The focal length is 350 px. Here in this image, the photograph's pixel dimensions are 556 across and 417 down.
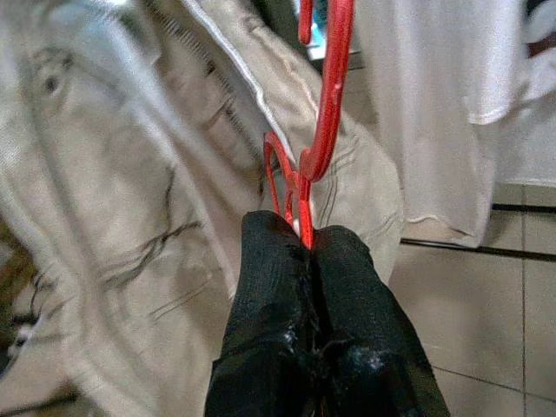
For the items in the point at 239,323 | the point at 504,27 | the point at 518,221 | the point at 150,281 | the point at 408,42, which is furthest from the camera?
the point at 518,221

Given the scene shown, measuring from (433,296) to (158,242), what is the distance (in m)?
0.85

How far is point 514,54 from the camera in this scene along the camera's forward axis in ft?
1.47

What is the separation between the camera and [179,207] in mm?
180

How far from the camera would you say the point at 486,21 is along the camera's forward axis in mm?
435

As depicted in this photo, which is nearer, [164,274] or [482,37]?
[164,274]

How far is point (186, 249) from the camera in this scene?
180mm

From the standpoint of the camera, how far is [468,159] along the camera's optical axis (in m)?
0.67

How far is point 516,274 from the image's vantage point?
0.83m

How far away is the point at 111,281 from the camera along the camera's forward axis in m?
0.16

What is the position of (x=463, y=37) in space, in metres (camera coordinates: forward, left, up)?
(0.492, -0.267, 0.239)

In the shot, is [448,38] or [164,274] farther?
[448,38]

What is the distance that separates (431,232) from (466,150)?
369 mm

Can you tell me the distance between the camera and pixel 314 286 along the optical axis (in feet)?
0.23

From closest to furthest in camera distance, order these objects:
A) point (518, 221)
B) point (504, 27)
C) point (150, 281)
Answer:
point (150, 281)
point (504, 27)
point (518, 221)

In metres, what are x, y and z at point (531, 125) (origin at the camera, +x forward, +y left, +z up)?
(0.553, -0.409, 0.127)

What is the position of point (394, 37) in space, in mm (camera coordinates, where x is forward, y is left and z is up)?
(624, -213, 302)

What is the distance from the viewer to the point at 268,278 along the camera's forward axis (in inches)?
2.57

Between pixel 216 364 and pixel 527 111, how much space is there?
0.65 metres

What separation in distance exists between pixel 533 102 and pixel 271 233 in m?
0.60

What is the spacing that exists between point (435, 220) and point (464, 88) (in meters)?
0.50

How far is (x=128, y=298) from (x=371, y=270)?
13.5 cm

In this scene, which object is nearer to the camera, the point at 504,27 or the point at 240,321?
the point at 240,321
